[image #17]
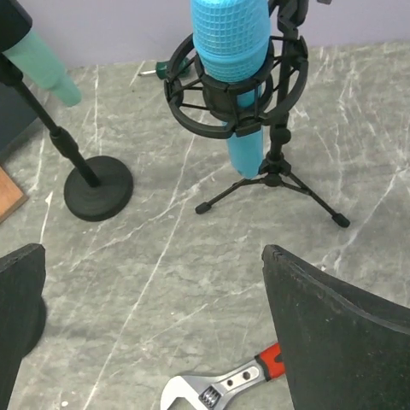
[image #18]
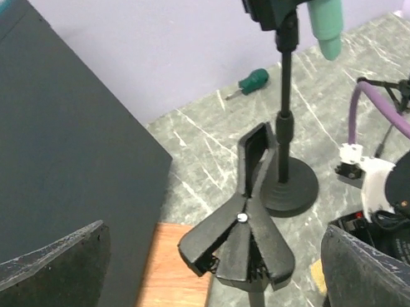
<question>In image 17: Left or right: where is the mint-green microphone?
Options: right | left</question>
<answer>left</answer>
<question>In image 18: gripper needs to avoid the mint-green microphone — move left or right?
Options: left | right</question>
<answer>left</answer>
